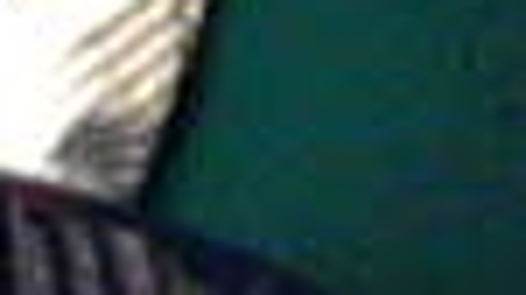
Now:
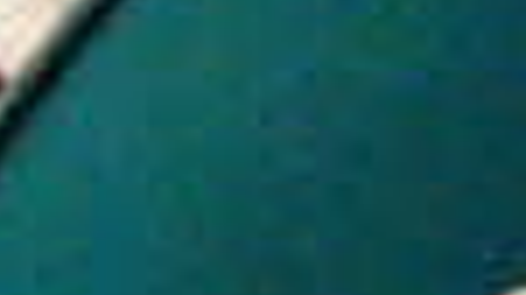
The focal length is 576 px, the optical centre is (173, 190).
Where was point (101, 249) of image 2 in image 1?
out of view
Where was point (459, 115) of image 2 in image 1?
out of view
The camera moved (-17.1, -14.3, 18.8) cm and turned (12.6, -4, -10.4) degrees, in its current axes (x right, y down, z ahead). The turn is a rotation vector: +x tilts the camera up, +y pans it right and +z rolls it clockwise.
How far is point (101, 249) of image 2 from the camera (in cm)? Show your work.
Same point in image 1: out of view, so can't triangulate
Depth ≈ 52.4 cm
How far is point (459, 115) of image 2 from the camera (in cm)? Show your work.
Same point in image 1: out of view, so can't triangulate
Depth ≈ 34.6 cm
